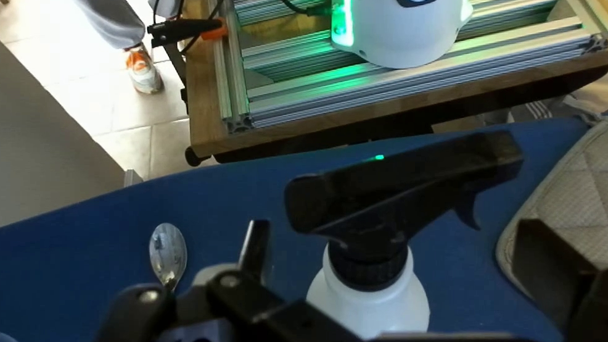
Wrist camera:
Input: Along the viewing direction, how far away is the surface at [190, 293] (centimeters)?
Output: The camera is 11.9 centimeters from the surface at [190, 293].
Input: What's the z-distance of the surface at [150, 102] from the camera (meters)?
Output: Roughly 1.858 meters from the viewpoint.
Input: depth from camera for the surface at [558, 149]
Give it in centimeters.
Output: Depth: 43.2 centimeters.
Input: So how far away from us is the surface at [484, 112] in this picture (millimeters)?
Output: Maybe 717 millimeters.
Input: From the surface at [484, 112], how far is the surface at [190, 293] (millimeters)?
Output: Around 689 millimeters.
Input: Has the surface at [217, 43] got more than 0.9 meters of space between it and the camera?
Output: No.
